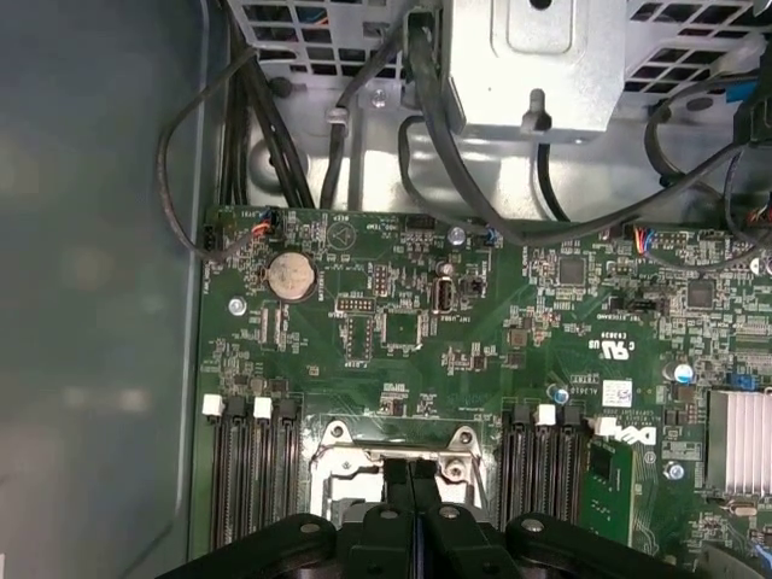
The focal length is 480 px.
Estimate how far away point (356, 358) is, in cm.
20.9
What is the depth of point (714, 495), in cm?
20.9
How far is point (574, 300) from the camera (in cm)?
21.1
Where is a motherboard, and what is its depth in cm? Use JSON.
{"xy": [583, 382], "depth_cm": 21.0}
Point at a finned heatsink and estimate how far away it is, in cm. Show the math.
Location: (741, 415)
Edges: (739, 392), (739, 495)
Span in pixels = 495 − 392 = 103 px
Real span ≈ 4.3 cm
Distance = focal length × real span ÷ span in pixels = 480 × 4.3 ÷ 103 = 20.0 cm
